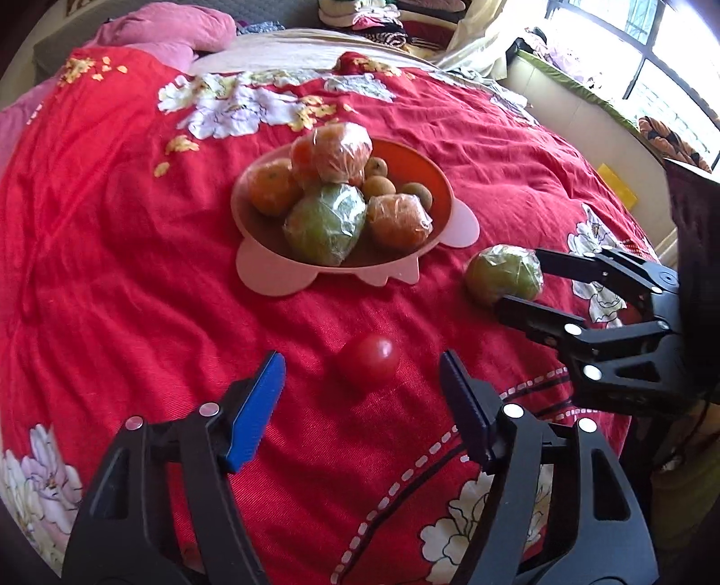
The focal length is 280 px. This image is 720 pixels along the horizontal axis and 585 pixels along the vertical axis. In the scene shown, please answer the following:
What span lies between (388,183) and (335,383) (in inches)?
5.37

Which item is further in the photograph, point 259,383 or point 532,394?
point 532,394

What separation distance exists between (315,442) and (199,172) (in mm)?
203

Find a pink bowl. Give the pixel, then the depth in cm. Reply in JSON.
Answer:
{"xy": [270, 279], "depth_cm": 13.9}

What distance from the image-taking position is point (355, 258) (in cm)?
16.0

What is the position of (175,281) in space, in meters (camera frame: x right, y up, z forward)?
(-0.106, 0.004, 0.134)

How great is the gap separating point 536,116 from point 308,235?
192.2 cm

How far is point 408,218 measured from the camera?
0.16m

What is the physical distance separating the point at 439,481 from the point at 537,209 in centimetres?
23.2

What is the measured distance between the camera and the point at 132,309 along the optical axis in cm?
12.0

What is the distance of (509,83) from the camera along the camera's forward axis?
1.29 m

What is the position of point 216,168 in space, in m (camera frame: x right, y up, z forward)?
(-0.114, 0.096, 0.185)

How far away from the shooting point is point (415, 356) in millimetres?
140

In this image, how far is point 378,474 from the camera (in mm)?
106

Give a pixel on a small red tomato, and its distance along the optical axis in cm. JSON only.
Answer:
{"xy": [369, 365], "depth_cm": 12.0}

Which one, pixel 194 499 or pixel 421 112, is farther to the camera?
pixel 421 112

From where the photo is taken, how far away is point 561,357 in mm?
106

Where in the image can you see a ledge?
(585,95)

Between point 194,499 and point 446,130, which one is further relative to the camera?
point 446,130

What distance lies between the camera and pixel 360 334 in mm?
131
